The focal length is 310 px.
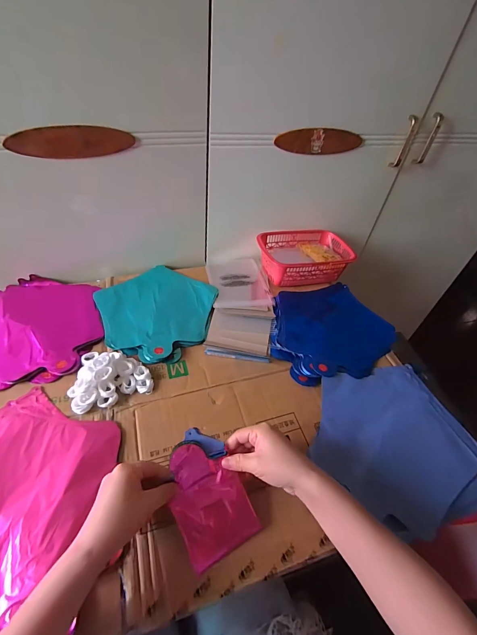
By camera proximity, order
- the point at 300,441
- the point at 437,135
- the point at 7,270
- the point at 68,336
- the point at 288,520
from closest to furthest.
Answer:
the point at 288,520 < the point at 300,441 < the point at 68,336 < the point at 7,270 < the point at 437,135

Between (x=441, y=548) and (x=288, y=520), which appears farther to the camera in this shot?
(x=441, y=548)

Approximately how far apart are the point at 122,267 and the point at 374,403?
23.21 inches

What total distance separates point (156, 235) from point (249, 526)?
59.0 cm

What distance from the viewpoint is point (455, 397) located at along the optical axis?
180.9cm

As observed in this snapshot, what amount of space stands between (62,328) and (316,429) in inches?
18.69

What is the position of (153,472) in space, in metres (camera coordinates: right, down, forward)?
(-0.102, 0.181, 0.366)

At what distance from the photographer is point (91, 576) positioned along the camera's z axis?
299mm

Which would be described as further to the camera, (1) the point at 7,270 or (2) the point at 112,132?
(1) the point at 7,270

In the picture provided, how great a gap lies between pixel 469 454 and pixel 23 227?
0.859 m

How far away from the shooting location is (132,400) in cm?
48.4

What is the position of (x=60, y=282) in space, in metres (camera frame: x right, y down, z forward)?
(-0.394, -0.080, 0.661)

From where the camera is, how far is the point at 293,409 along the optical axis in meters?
0.504

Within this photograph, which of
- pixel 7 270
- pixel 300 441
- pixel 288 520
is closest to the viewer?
pixel 288 520

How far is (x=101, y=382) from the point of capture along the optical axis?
1.549 feet

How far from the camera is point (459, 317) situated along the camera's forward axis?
2194mm

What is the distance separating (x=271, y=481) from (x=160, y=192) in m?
0.600

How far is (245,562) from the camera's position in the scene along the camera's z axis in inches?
14.62

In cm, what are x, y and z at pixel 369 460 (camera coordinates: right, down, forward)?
(19.4, 21.1, 46.7)

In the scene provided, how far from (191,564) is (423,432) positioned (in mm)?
386

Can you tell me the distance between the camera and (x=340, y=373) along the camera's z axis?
1.800 feet

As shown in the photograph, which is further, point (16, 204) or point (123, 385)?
point (16, 204)

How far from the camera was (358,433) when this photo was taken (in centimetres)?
49.0
